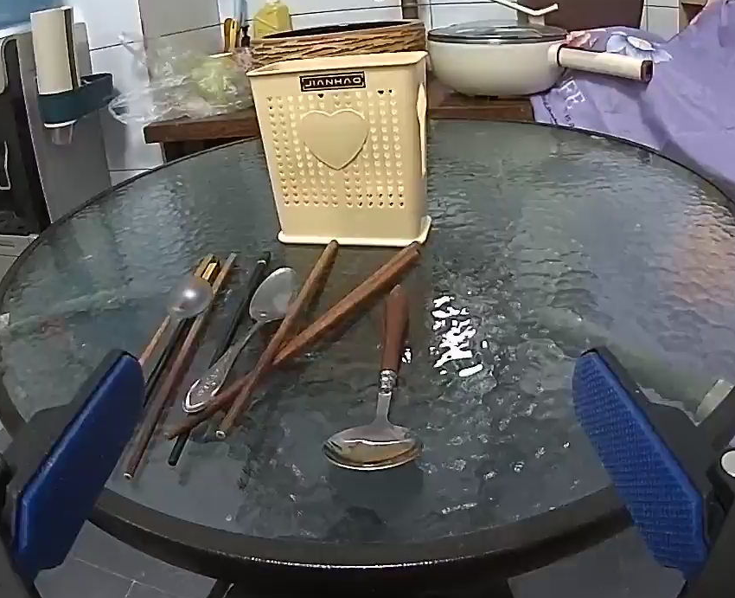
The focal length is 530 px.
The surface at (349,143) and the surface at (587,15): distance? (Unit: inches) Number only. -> 34.1
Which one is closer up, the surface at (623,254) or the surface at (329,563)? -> surface at (329,563)
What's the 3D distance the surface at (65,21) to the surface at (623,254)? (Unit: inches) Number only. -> 39.3
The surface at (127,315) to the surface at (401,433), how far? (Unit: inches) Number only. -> 9.8
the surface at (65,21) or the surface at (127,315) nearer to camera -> surface at (127,315)
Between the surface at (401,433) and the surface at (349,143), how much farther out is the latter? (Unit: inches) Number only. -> 6.0
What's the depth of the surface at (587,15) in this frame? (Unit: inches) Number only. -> 37.5
